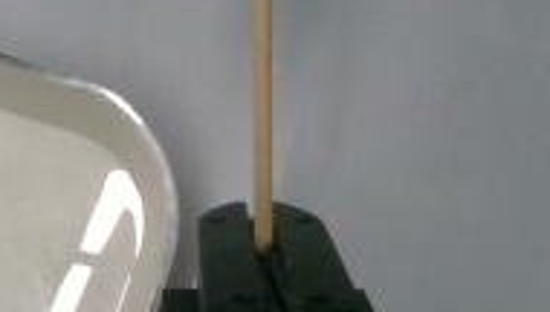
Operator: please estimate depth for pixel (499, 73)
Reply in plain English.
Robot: From the viewpoint of this photo, pixel (499, 73) is 152 mm away.
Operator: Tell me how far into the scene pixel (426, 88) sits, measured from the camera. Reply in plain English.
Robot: The camera sees pixel (426, 88) at a depth of 150 mm.
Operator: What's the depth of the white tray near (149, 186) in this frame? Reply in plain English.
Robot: The range from the camera to the white tray near (149, 186) is 135 mm.
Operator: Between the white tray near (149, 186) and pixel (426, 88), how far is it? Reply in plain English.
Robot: The Euclidean distance from pixel (426, 88) to the white tray near (149, 186) measures 67 mm.
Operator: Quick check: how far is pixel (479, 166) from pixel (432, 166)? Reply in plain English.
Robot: distance from pixel (479, 166) to pixel (432, 166) is roughly 10 mm
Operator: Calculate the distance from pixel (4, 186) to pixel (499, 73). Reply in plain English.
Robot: The 3D distance between pixel (4, 186) and pixel (499, 73) comes to 115 mm.
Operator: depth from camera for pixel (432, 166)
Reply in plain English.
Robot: The photo places pixel (432, 166) at a depth of 147 mm.
